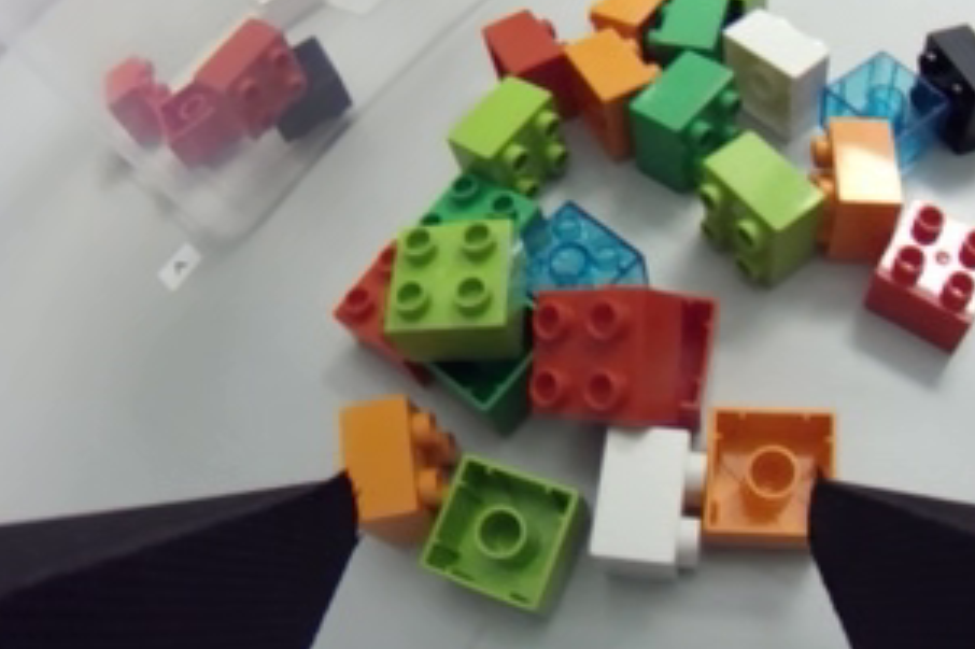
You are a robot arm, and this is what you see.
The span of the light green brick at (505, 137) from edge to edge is 34 millimeters.
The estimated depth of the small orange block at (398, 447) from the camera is 175 millimeters.
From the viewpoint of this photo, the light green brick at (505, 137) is 218 millimeters away.
